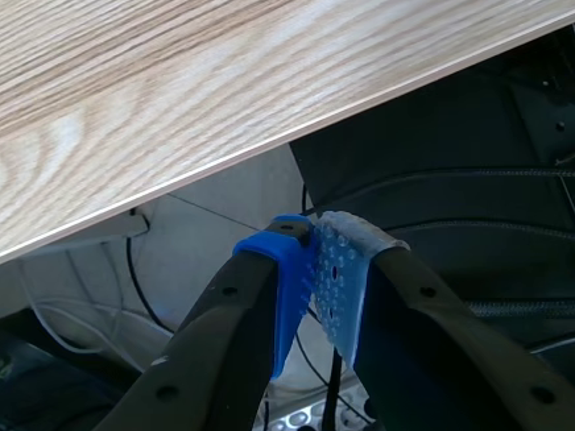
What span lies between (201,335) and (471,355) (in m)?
0.039

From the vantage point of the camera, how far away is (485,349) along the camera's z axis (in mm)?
74

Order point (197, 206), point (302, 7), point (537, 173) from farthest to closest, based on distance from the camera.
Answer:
point (197, 206) → point (537, 173) → point (302, 7)

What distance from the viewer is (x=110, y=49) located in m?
0.165

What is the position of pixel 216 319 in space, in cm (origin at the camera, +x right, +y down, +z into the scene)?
(-1.1, 1.6, 8.2)

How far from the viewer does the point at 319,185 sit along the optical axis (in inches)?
15.22

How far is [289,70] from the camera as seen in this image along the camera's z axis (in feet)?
0.519

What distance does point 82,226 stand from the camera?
172 millimetres

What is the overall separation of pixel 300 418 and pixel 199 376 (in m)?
0.883

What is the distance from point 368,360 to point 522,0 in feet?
0.372

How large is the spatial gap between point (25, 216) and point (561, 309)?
1.028ft

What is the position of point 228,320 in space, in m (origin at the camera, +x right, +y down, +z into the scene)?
(-0.009, 0.017, 0.082)

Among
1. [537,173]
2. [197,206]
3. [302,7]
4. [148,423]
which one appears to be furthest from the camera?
[197,206]

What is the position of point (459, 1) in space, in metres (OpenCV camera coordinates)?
(0.050, -0.062, 0.151)

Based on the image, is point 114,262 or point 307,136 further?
point 114,262

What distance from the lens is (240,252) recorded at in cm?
10.5

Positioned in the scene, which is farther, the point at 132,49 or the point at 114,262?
the point at 114,262

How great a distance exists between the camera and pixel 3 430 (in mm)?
745

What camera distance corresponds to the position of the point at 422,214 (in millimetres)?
378

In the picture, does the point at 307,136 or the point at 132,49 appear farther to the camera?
the point at 307,136

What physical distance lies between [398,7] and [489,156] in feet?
0.794

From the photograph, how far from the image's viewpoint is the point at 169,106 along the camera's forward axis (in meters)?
0.163
